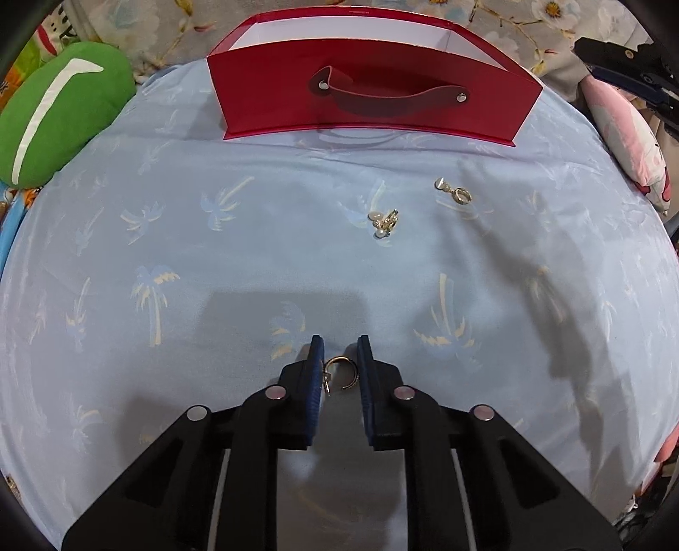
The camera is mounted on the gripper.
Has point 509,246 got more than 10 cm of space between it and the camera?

Yes

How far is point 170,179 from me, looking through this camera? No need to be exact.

About 19 cm

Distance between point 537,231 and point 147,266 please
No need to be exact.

About 31 cm

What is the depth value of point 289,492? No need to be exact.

About 9 cm

